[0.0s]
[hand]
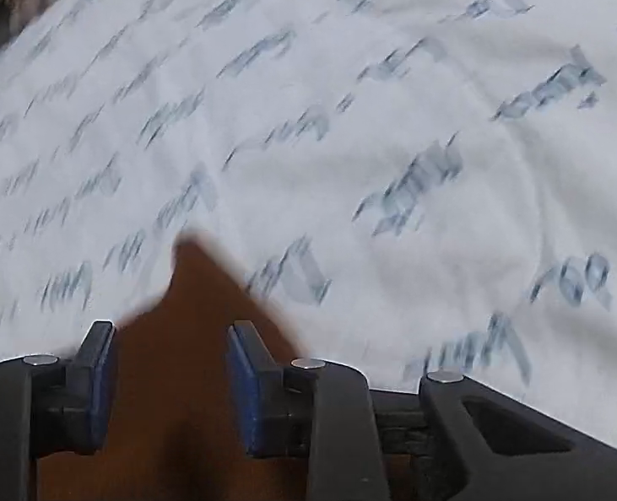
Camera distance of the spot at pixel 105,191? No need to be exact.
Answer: The spot at pixel 105,191 has a depth from the camera of 32 cm.
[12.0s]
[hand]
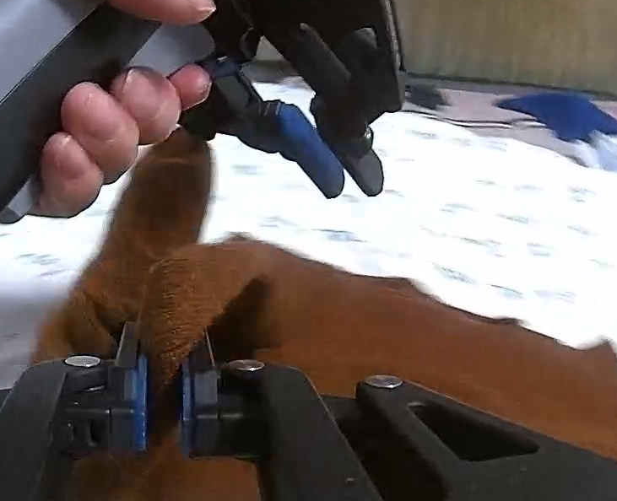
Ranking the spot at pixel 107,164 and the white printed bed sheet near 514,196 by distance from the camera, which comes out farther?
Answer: Looking at the spot at pixel 107,164 and the white printed bed sheet near 514,196, the one further back is the white printed bed sheet near 514,196.
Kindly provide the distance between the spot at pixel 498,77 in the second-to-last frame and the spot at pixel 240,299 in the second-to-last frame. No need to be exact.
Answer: The distance separating the spot at pixel 498,77 in the second-to-last frame and the spot at pixel 240,299 in the second-to-last frame is roughly 12 cm.
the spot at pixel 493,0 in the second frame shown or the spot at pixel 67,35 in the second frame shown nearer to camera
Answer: From the camera's viewpoint, the closer of the spot at pixel 493,0 in the second frame shown and the spot at pixel 67,35 in the second frame shown is the spot at pixel 67,35 in the second frame shown.
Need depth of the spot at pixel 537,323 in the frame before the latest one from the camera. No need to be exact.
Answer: The camera is separated from the spot at pixel 537,323 in the frame before the latest one by 16 cm.
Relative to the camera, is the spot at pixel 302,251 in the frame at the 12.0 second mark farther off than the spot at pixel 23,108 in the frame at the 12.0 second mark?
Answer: yes
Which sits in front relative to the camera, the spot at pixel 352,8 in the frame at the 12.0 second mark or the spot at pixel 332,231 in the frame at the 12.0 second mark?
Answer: Measured from the camera, the closer of the spot at pixel 352,8 in the frame at the 12.0 second mark and the spot at pixel 332,231 in the frame at the 12.0 second mark is the spot at pixel 352,8 in the frame at the 12.0 second mark.
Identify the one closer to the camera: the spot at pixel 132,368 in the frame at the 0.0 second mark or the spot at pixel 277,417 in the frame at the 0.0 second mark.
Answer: Of the spot at pixel 132,368 in the frame at the 0.0 second mark and the spot at pixel 277,417 in the frame at the 0.0 second mark, the lower depth value goes to the spot at pixel 277,417 in the frame at the 0.0 second mark.
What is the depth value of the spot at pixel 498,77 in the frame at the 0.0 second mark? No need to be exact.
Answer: The estimated depth of the spot at pixel 498,77 in the frame at the 0.0 second mark from the camera is 21 cm.
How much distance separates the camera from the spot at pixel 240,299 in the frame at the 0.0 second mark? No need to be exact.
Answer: The camera's distance to the spot at pixel 240,299 in the frame at the 0.0 second mark comes out to 22 cm.
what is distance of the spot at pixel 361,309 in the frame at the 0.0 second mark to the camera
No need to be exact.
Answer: The z-distance from the camera to the spot at pixel 361,309 in the frame at the 0.0 second mark is 20 cm.
